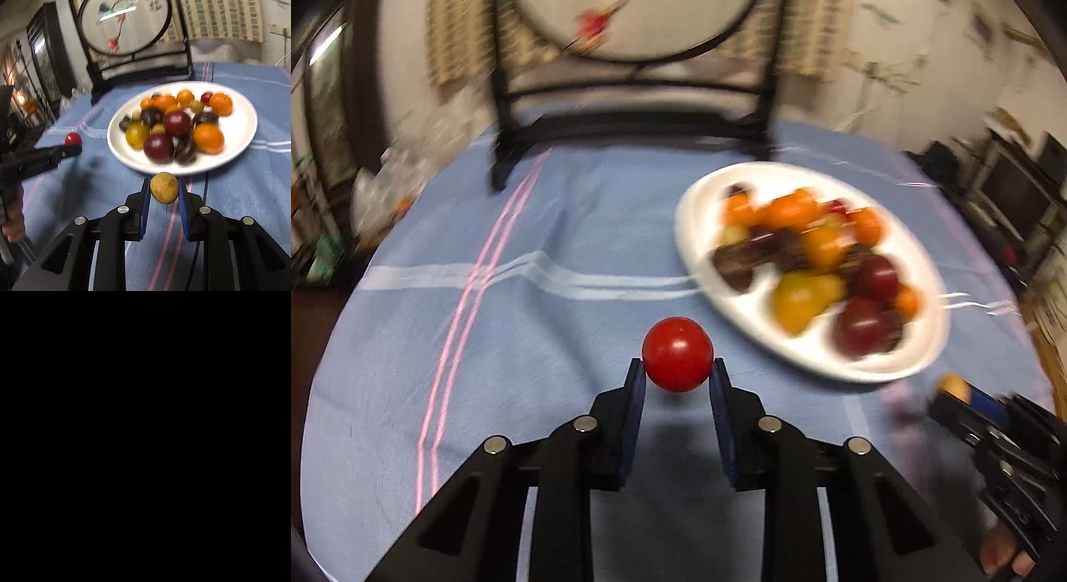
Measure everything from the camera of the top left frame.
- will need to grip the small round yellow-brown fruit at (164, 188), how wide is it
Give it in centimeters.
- 2.3 cm
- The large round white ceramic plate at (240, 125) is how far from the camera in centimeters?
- 20.6 cm
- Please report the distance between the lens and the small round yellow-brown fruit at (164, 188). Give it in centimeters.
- 10.7 cm
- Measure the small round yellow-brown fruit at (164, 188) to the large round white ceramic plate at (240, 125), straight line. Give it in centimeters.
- 17.1 cm
